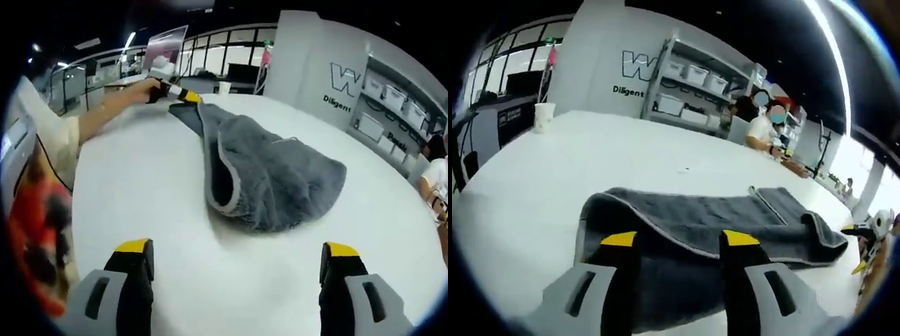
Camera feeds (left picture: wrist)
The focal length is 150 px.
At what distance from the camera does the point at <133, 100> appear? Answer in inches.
14.0 in

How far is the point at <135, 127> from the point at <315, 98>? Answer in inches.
107.3 in

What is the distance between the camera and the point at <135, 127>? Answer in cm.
35.9 cm

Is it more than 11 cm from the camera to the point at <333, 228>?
yes

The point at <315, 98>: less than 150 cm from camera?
no

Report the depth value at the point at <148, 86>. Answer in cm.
35.2 cm

